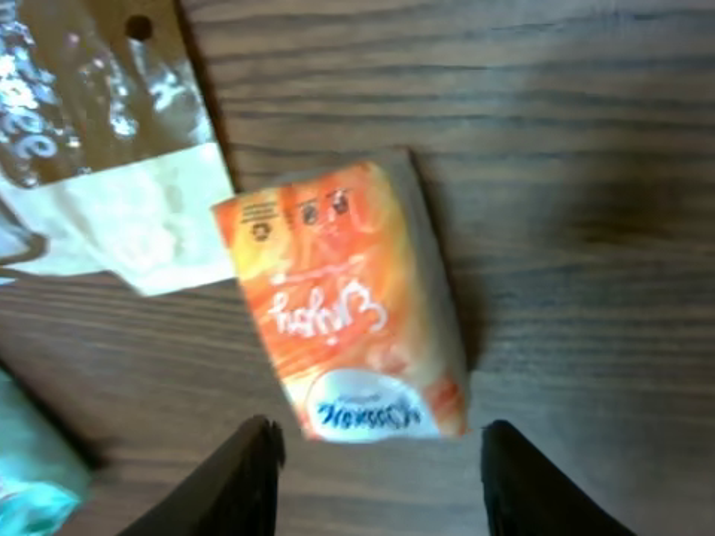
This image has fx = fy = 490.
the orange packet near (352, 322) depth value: 11.6 centimeters
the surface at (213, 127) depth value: 15.2 centimeters
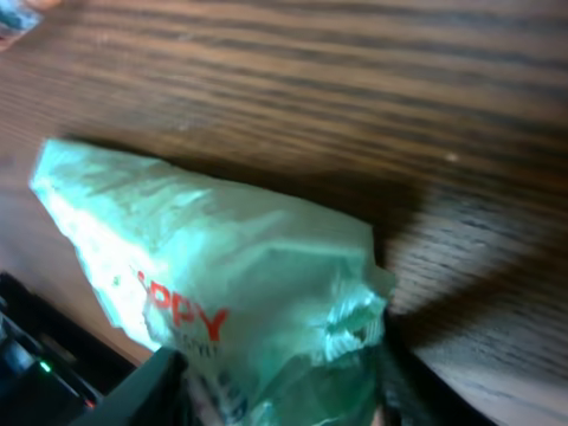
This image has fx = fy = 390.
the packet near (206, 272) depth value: 7.1 centimeters
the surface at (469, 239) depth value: 6.5 centimeters
